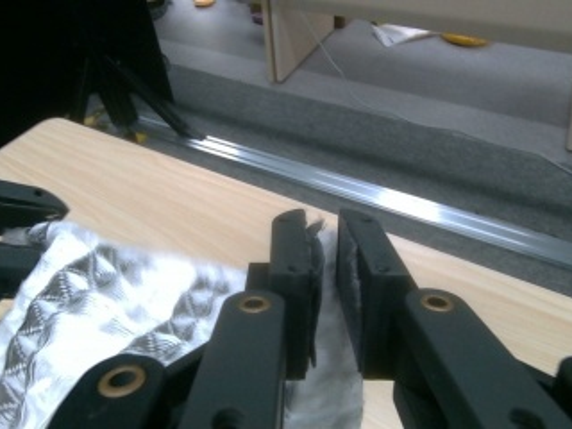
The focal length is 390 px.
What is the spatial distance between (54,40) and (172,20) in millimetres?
1103

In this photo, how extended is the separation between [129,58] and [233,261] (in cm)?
122.3

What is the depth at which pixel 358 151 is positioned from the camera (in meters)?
1.391

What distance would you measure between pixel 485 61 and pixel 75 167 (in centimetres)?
181.5

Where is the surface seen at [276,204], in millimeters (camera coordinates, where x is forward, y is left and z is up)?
(412, 10, 10)

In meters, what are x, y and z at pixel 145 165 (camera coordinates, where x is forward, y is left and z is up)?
(0.465, 0.168, 0.059)

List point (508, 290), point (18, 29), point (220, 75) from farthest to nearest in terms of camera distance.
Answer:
1. point (220, 75)
2. point (18, 29)
3. point (508, 290)

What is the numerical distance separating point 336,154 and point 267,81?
1.825ft

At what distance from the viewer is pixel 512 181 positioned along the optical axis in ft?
4.127

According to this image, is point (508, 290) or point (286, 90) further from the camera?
point (286, 90)

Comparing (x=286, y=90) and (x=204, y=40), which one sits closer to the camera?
(x=286, y=90)

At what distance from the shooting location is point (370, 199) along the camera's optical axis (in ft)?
4.005

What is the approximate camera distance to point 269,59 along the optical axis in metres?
1.608

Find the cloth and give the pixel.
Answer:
(122, 313)

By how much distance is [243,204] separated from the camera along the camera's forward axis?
1.361 ft

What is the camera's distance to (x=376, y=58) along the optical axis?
179.3 cm

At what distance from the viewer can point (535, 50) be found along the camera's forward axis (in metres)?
1.759

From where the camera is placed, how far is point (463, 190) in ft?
4.085
